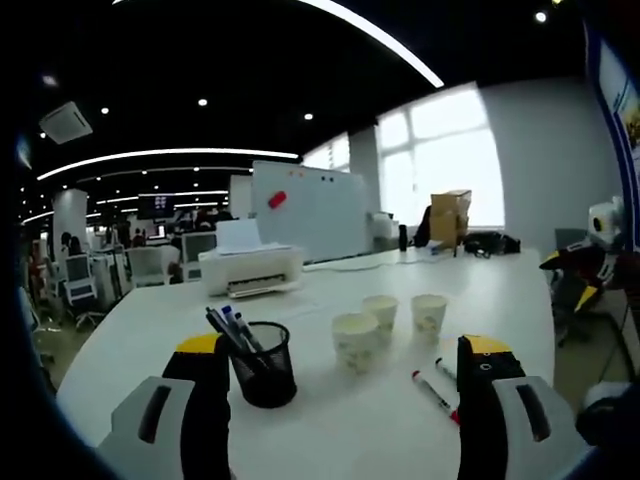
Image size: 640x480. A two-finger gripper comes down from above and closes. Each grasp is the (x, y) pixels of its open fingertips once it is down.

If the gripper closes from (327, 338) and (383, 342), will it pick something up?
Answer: Yes

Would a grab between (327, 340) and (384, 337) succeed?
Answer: Yes

